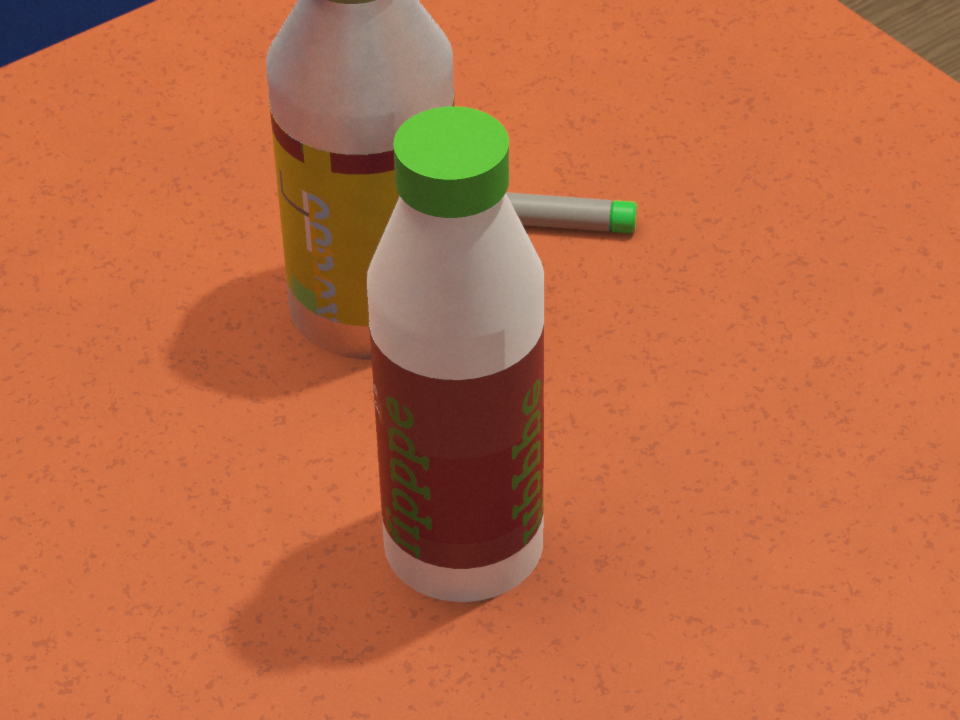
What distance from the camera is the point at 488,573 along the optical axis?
72.1 centimetres

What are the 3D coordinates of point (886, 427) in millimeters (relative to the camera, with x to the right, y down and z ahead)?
(129, 21, 777)

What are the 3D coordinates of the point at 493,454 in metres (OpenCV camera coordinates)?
(0.004, 0.026, 0.687)

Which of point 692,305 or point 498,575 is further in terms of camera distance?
point 692,305

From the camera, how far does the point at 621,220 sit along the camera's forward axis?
838mm

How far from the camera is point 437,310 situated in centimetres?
65.0

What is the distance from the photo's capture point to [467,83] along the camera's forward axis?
0.91 metres

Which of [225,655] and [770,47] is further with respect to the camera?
[770,47]

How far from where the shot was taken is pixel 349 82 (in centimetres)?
72.9

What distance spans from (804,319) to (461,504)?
0.558 ft

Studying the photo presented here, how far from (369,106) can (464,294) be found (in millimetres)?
106

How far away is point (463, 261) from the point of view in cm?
64.4

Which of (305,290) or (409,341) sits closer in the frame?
(409,341)

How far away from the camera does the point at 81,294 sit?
0.83 metres

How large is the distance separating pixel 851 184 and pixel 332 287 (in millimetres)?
198

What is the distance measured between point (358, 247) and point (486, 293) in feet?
0.42

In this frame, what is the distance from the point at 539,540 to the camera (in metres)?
0.73
